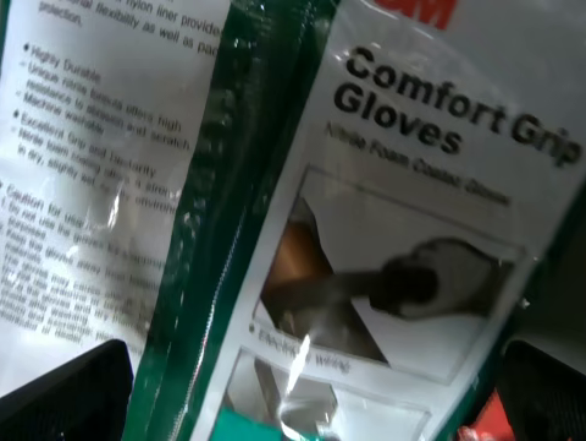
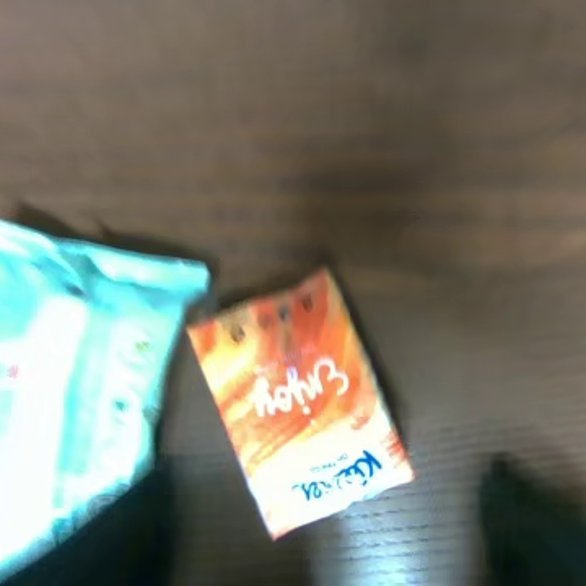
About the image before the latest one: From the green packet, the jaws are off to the left as seen in the photo.
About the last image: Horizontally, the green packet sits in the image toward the left.
